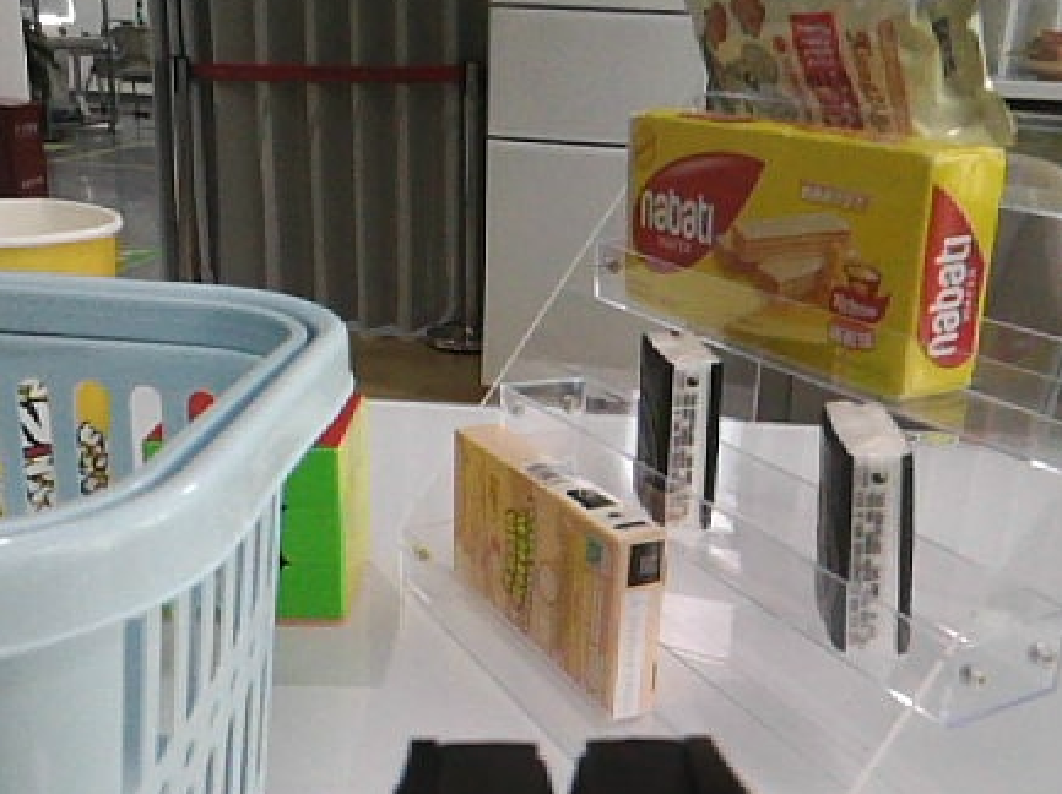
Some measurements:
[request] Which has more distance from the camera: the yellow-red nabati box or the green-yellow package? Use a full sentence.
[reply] Of the green-yellow package and the yellow-red nabati box, the more remote from the camera is the green-yellow package.
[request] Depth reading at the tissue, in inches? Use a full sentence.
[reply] From where the picture was taken, the tissue is about 15.7 inches away.
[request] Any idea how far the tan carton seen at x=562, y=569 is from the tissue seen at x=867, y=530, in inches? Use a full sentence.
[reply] The 3D distance between the tan carton and the tissue comes to 6.0 inches.
